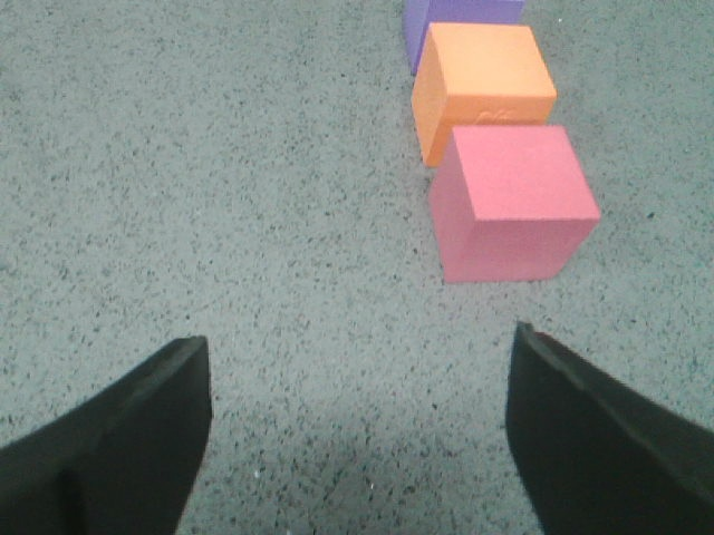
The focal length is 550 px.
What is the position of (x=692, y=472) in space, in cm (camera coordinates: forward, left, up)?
(6.5, -3.9, -2.7)

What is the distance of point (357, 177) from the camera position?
1.065 ft

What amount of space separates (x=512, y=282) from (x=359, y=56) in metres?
0.196

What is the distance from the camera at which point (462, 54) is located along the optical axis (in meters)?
0.304

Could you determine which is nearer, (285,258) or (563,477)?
(563,477)

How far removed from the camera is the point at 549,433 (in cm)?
9.5

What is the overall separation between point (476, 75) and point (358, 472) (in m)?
0.207

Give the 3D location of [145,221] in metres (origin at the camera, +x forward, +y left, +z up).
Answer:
(0.293, 0.113, 0.011)

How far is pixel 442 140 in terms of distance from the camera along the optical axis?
314mm

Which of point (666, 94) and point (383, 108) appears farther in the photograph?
point (666, 94)

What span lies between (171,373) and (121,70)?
0.317 m

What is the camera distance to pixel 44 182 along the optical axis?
0.301 metres

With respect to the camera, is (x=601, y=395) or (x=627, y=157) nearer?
(x=601, y=395)

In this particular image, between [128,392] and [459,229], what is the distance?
20.4 centimetres

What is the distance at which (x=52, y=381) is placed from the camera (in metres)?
0.242

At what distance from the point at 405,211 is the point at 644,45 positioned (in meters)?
0.263

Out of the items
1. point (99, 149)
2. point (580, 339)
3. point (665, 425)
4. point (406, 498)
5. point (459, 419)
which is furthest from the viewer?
point (99, 149)

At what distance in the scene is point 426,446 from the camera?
242 millimetres

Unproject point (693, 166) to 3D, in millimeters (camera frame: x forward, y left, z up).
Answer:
(357, -217, 49)

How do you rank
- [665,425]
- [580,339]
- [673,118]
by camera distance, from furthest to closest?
[673,118] → [580,339] → [665,425]

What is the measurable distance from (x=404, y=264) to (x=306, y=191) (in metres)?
0.072

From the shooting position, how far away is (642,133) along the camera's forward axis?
0.370 meters

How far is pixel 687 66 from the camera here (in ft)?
1.372
